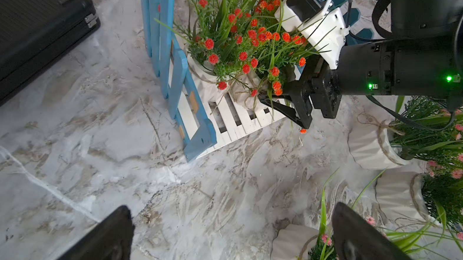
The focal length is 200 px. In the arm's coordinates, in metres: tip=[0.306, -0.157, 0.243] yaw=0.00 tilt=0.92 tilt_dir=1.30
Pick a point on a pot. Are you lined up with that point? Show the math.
Pot: at (399, 186)
Spot straight below the gripper: (182, 200)
Error right in the image ~ 0.394 m
Error up in the image ~ 0.019 m
Image right, in the arm's axes = (cos(yaw), sin(yaw)) = (cos(0.00), sin(0.00)) = (1.000, 0.000)
Image up, in the arm's axes = (-sin(yaw), cos(yaw)) = (0.000, 1.000)
Move = error right * image right + error up * image up = 0.394 * (1.000, 0.000) + 0.019 * (0.000, 1.000) = (0.394, 0.019) m
Target = tip + move = (0.306, -0.157) + (0.394, 0.019) = (0.700, -0.138) m
Length of the move = sqrt(0.394**2 + 0.019**2) = 0.394 m
Lined up (within 0.02 m)? 0.394 >= 0.02, so no
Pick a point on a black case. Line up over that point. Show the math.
Black case: at (22, 16)
Spot straight below the gripper: (182, 200)
Error right in the image ~ -0.225 m
Error up in the image ~ 0.204 m
Image right, in the arm's axes = (cos(yaw), sin(yaw)) = (cos(0.00), sin(0.00)) = (1.000, 0.000)
Image up, in the arm's axes = (-sin(yaw), cos(yaw)) = (0.000, 1.000)
Move = error right * image right + error up * image up = -0.225 * (1.000, 0.000) + 0.204 * (0.000, 1.000) = (-0.225, 0.204) m
Target = tip + move = (0.306, -0.157) + (-0.225, 0.204) = (0.081, 0.047) m
Length of the move = sqrt((-0.225)**2 + 0.204**2) = 0.304 m
Lined up to begin with (within 0.02 m)? 0.304 >= 0.02, so no
